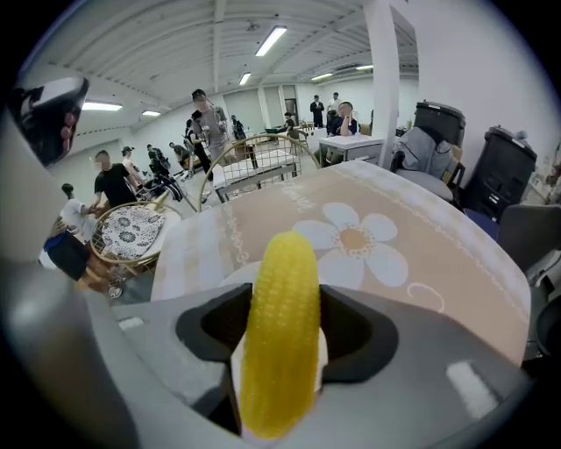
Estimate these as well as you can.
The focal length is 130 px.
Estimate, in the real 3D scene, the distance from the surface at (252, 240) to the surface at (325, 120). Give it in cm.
I'd say 571.5cm.
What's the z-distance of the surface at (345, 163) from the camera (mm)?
It's roughly 380mm from the lens.
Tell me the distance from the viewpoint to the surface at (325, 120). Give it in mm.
Roughly 4195mm from the viewpoint.
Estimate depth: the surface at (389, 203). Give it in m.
It's about 0.220m away.
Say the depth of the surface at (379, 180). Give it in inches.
11.2in from the camera.
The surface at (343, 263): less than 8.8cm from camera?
No.
